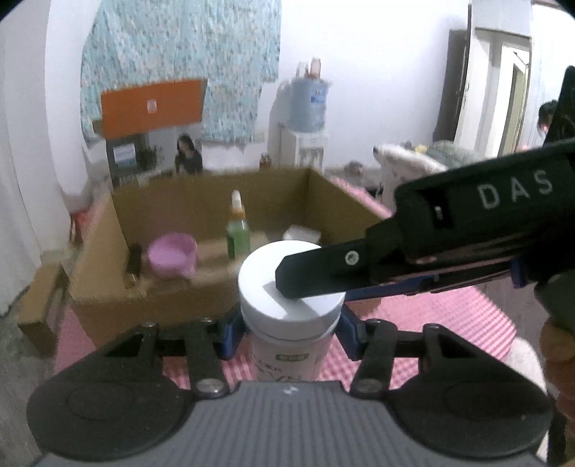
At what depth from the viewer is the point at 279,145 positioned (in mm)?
1938

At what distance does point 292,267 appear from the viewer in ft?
0.331

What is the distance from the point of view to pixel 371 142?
7.250ft

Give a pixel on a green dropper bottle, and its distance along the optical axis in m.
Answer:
(238, 234), 0.349 m

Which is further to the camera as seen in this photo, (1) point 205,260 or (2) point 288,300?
(1) point 205,260

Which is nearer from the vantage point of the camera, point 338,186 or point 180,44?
point 338,186

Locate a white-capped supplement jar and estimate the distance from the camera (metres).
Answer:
(289, 319), 0.102 metres

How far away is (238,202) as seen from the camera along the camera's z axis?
33.3cm

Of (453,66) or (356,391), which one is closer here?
(356,391)

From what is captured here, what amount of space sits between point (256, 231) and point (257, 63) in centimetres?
166.8

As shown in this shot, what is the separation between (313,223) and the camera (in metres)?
0.449

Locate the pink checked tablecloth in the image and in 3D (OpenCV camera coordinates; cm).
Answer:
[449, 315], at (22.5, 10.3, 31.9)

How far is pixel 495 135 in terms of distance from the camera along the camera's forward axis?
111.21 inches

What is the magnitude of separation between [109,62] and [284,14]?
124.1cm

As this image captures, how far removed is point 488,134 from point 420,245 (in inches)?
161.21

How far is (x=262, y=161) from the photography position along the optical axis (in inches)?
72.55

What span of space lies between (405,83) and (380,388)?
2647mm

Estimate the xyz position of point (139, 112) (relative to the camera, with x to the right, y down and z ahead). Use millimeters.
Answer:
(-634, -549, 901)

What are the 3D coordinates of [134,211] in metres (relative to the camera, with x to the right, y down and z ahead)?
(-0.222, -0.045, 0.334)

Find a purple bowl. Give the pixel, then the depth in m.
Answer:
(173, 254), 0.368 m

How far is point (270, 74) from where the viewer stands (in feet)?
5.350
